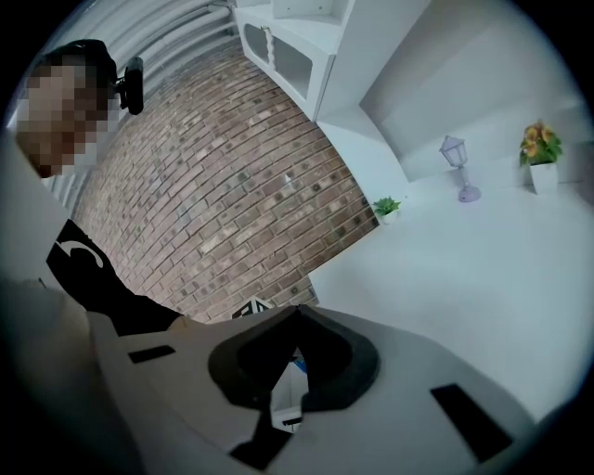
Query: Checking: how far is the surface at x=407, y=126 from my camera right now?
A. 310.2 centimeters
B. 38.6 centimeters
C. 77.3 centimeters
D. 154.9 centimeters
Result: B. 38.6 centimeters
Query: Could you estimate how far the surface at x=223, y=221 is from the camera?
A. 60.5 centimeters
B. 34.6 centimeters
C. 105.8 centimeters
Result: A. 60.5 centimeters
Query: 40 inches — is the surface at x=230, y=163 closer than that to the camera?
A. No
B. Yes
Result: B. Yes
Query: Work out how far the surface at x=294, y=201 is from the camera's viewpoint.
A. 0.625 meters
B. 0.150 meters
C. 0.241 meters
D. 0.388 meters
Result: A. 0.625 meters
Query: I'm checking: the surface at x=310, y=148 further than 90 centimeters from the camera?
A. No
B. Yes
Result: A. No
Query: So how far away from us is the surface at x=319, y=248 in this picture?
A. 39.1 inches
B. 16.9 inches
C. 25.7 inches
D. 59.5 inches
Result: C. 25.7 inches
